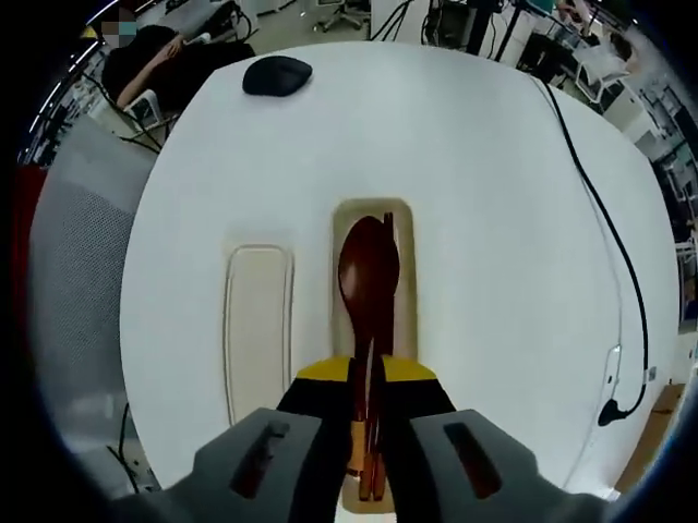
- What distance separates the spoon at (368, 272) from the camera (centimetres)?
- 12.8 cm
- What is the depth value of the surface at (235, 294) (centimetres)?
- 15.5 cm
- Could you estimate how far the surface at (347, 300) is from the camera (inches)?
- 4.9 in
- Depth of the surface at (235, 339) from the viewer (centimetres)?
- 14.6 cm
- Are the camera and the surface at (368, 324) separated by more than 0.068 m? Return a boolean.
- true
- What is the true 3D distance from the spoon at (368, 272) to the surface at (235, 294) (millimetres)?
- 105 mm
